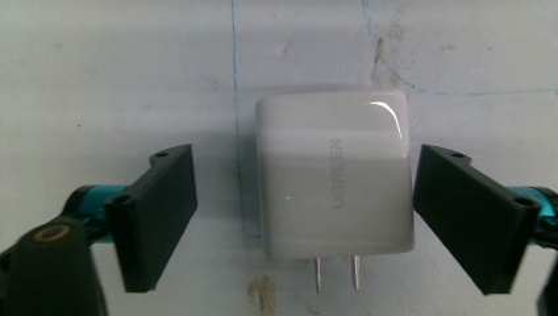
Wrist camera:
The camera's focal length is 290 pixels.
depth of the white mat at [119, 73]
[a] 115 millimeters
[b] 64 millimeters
a
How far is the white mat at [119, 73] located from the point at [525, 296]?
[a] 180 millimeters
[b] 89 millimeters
a
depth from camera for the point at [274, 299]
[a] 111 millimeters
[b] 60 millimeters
a
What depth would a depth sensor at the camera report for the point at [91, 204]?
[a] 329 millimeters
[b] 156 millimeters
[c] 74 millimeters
c
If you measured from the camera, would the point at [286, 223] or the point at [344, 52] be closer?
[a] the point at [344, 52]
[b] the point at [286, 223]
b
